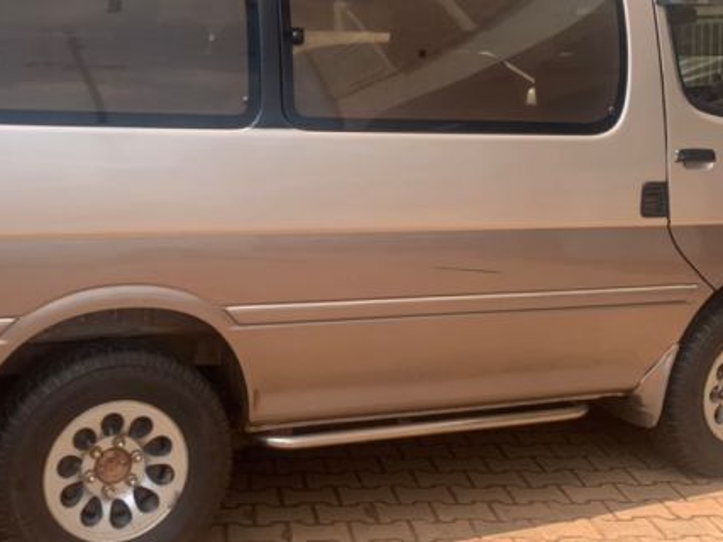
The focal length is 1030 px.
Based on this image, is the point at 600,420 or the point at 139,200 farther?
the point at 600,420

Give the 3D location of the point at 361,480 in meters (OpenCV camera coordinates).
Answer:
(0.00, 0.84, 4.19)

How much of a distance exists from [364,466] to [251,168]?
5.50ft

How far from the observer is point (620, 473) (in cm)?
438

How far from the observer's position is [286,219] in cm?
321

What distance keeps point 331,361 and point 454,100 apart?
3.23 feet

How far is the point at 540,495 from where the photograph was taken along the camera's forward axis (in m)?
4.13

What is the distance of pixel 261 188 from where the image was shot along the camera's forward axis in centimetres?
316

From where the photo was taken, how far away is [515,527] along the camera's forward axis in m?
3.84

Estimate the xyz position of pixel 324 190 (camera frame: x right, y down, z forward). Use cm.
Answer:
(-12, -25, 325)

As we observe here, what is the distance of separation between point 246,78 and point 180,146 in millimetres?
320

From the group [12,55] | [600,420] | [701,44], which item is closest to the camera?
[12,55]

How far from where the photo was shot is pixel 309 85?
3.27 meters

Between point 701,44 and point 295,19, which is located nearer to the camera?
point 295,19

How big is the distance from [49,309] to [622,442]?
2.81 meters

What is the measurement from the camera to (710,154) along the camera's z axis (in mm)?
3969

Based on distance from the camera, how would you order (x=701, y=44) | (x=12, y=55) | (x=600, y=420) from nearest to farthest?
(x=12, y=55) < (x=701, y=44) < (x=600, y=420)

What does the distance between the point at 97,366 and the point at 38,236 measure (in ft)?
1.47

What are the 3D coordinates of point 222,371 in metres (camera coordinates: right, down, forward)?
(-0.47, 0.34, 3.45)

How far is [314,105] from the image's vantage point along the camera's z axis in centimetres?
327

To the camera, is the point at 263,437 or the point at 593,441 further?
the point at 593,441

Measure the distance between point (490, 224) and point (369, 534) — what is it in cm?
118

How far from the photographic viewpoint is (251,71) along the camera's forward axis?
3.18 m
